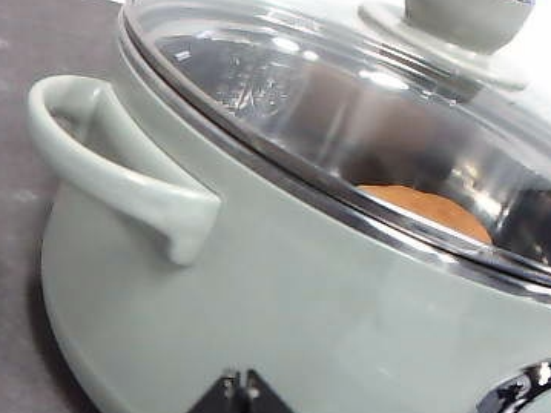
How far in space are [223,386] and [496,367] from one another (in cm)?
10.2

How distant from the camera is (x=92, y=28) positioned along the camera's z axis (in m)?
0.65

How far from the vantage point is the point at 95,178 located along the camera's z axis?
0.602 ft

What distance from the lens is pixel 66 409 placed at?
0.853ft

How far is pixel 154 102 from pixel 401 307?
0.09 meters

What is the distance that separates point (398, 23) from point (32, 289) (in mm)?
192

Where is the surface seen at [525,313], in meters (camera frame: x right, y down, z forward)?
(0.065, 0.028, 0.185)

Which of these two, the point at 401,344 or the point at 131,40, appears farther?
the point at 131,40

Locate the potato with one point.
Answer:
(427, 209)

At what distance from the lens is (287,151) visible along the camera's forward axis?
0.609ft

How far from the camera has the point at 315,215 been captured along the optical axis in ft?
0.60

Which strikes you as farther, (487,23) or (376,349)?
(487,23)

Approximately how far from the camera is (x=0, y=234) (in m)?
0.34

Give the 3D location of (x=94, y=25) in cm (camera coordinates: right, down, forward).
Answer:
(-16.8, -16.8, 65.4)

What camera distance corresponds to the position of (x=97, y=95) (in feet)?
0.75

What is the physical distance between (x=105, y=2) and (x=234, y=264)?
602 mm

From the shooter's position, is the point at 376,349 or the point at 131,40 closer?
the point at 376,349

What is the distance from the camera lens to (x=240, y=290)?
200 millimetres
